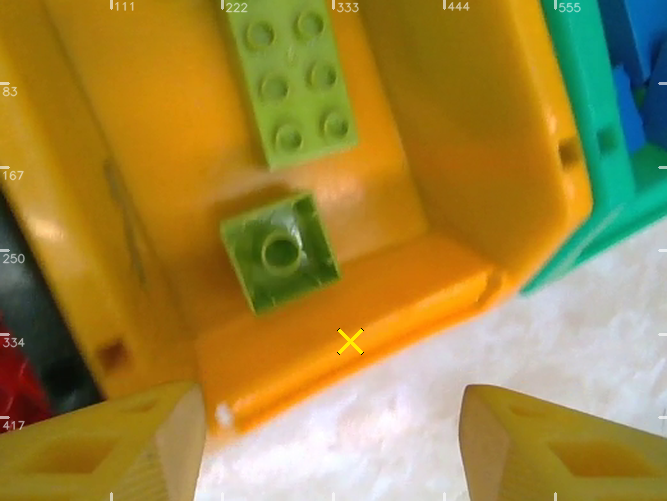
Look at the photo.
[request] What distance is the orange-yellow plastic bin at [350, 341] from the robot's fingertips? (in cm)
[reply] 5.7
